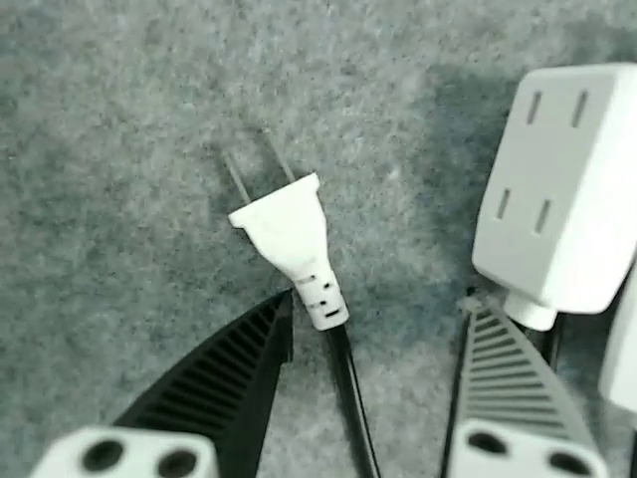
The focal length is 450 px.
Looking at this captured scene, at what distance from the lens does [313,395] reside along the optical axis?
0.357 feet

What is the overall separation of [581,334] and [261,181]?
0.079 meters

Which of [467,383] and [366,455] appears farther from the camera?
[366,455]

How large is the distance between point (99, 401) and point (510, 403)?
0.096 m

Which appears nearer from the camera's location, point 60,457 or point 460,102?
point 60,457

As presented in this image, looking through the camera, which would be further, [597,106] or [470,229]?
[470,229]

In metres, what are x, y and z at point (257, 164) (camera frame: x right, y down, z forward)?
(-0.014, -0.017, 0.102)

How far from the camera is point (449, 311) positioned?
103 mm

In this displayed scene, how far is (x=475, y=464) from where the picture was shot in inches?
2.70

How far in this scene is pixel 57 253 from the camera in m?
0.109

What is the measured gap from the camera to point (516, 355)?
0.092 meters

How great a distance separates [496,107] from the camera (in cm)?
9.6

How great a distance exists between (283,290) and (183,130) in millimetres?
43

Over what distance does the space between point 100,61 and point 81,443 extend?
0.079 meters

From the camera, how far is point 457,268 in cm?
10.2

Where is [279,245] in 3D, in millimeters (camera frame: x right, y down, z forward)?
(-9, 2, 100)

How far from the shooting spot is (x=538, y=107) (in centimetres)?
8.2

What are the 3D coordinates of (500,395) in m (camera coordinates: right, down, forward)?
(0.034, 0.029, 0.083)

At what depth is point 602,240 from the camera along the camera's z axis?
0.072m

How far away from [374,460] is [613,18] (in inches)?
4.37
